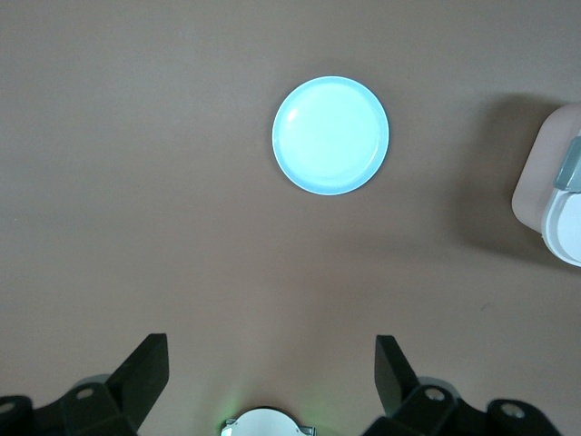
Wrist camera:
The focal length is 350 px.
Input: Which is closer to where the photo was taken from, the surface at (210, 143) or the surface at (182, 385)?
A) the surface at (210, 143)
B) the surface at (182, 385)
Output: A
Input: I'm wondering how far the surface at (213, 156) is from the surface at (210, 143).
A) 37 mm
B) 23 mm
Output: B
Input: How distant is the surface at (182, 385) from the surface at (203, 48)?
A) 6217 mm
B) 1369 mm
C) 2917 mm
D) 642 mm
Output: D
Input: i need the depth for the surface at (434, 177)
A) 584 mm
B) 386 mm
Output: A
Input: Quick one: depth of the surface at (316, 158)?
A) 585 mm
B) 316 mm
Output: A
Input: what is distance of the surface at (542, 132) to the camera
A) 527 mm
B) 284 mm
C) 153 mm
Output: A
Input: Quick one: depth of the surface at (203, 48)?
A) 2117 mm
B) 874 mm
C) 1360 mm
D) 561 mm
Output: D
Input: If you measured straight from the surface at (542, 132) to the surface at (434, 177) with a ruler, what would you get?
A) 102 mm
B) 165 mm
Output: B
